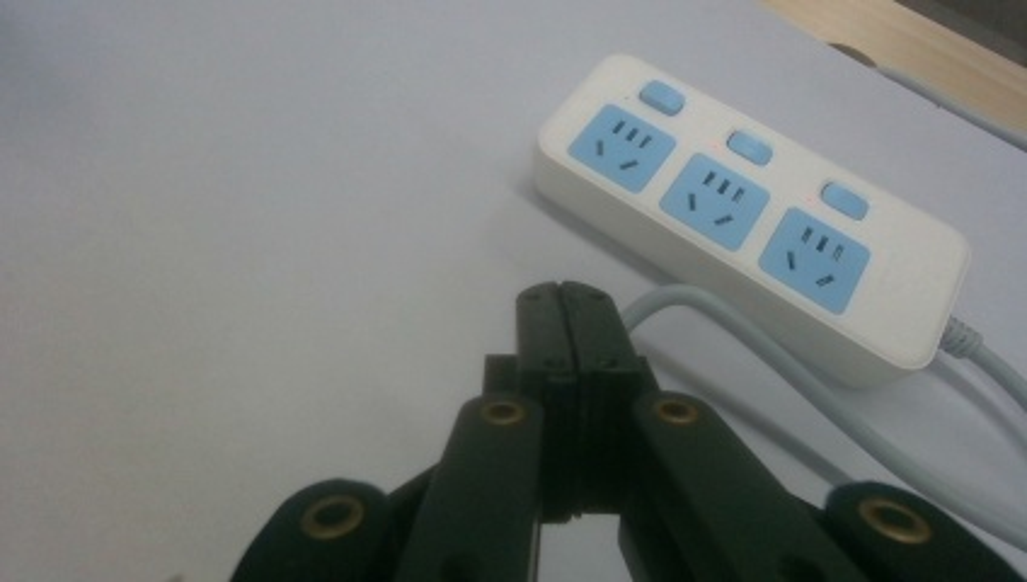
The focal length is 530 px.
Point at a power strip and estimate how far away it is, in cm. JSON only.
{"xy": [756, 221], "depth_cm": 20.1}
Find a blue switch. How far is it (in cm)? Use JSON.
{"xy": [747, 144], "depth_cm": 21.7}
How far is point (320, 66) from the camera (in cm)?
26.2
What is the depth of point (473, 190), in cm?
23.6
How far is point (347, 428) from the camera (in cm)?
19.1
